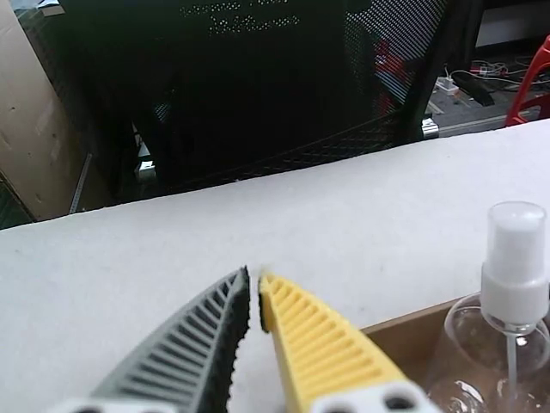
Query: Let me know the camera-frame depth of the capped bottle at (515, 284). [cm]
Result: 15.2
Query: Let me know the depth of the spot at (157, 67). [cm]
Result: 53.4
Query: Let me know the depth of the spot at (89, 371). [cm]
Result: 29.5
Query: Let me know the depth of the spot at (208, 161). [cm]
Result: 68.5
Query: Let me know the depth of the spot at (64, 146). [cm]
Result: 164.3
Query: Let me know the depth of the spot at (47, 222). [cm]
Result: 44.4
